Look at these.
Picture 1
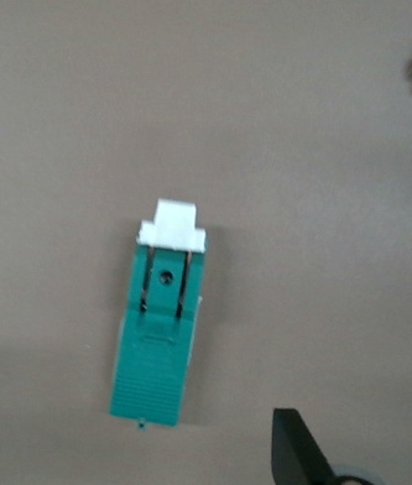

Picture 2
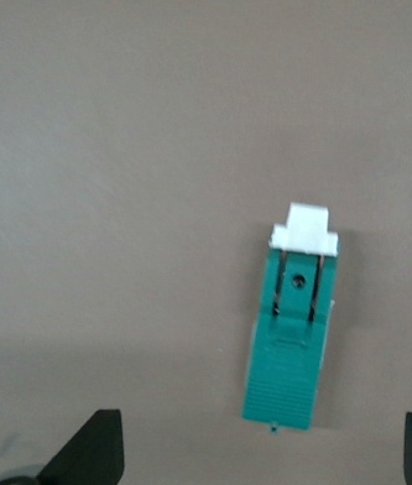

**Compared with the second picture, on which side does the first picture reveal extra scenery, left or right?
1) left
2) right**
2)

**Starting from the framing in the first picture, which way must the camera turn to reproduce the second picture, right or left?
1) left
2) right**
1)

